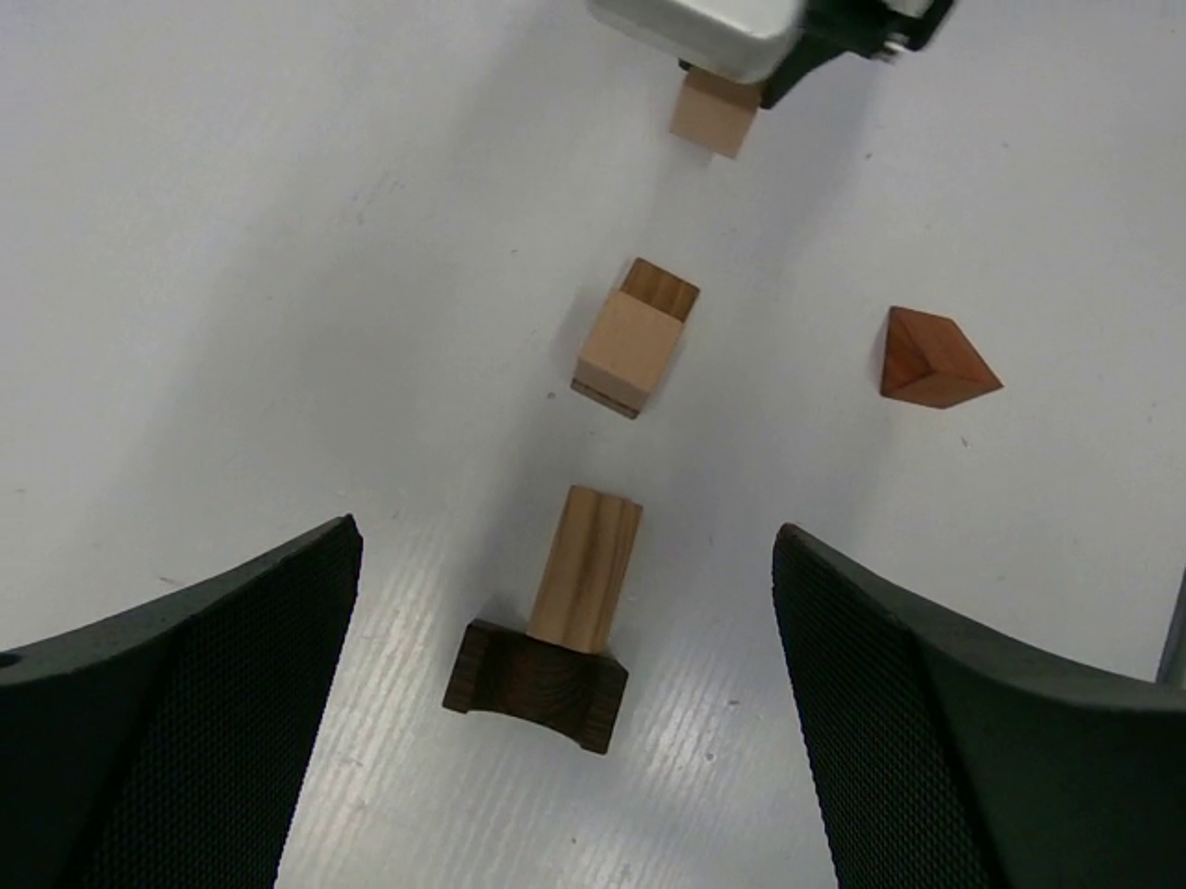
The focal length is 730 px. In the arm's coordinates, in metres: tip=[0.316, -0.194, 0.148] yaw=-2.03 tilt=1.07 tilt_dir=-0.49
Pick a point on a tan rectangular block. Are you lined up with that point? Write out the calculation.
Tan rectangular block: at (588, 569)
Going straight down, the gripper lands at: (555, 557)
Offset right in the picture ≈ 0.013 m
Offset up in the picture ≈ -0.005 m
Picture right, in the arm's axes = (cos(yaw), sin(yaw)) = (cos(-2.03), sin(-2.03)) = (-0.443, -0.896)
Picture up, in the arm's axes = (-sin(yaw), cos(yaw)) = (0.896, -0.443)
Move = offset right × picture right + offset up × picture up = 0.013 × (-0.443, -0.896) + (-0.005) × (0.896, -0.443) = (-0.010, -0.009) m
Goal = tip + move = (0.316, -0.194) + (-0.010, -0.009) = (0.306, -0.203) m
Length of the move = √((-0.010)² + (-0.009)²) = 0.013 m
Lined up (within 0.02 m)? 0.013 < 0.02, so yes
